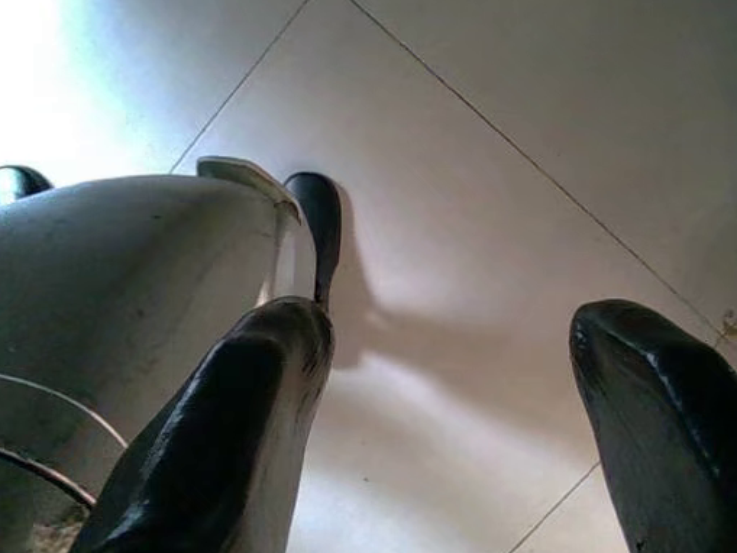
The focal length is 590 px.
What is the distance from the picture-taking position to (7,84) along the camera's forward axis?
24.07 inches

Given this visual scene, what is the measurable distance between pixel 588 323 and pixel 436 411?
0.590m

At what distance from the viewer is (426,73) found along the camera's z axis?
1.917 ft

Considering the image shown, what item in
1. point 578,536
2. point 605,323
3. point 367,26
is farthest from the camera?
point 578,536

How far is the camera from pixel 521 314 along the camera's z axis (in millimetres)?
634

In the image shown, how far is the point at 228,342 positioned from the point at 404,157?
544mm

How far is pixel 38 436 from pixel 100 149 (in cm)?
58.9

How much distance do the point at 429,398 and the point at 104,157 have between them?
0.438m

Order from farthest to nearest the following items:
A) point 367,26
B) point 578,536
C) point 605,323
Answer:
point 578,536 → point 367,26 → point 605,323

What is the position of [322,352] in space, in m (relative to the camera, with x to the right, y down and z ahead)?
(-0.008, 0.013, 0.097)

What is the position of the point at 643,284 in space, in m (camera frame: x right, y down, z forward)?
(0.306, 0.009, 0.624)

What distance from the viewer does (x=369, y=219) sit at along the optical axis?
618 mm

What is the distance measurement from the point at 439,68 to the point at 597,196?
215mm

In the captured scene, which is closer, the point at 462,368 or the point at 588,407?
the point at 588,407

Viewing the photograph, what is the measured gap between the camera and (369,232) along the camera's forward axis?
0.621 metres

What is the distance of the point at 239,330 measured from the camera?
82 mm

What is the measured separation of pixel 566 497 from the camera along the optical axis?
2.219ft

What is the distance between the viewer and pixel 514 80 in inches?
22.89

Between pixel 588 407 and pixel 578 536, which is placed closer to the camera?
pixel 588 407

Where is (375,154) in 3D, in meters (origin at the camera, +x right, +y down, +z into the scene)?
(0.008, -0.128, 0.604)

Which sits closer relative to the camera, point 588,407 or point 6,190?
point 588,407

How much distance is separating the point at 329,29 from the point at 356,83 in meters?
0.059

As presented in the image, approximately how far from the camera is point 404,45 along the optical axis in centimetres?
58.0
